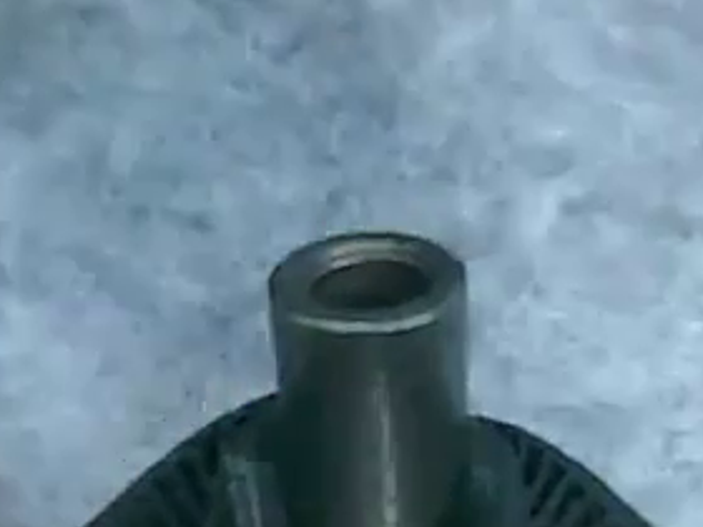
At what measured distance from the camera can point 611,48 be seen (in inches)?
4.53

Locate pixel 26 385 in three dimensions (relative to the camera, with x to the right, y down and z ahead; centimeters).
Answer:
(-3.7, 1.4, 13.7)

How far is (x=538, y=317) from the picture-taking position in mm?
128

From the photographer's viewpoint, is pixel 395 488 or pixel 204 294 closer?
pixel 395 488

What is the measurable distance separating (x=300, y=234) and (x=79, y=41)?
0.100 ft

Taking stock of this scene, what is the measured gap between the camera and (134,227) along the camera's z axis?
128 mm

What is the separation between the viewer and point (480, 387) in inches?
5.19

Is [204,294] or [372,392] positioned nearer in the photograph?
[372,392]

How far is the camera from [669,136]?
0.12 m

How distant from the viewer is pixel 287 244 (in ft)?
0.42

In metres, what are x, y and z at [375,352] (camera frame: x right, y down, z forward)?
(0.002, 0.008, 0.100)

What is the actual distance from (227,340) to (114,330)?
13 mm

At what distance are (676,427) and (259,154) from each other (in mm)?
57

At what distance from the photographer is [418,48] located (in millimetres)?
117

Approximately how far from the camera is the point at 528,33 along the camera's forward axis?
115mm

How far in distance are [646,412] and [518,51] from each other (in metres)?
0.04

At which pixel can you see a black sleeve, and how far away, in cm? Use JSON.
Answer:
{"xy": [370, 422], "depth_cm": 10.3}
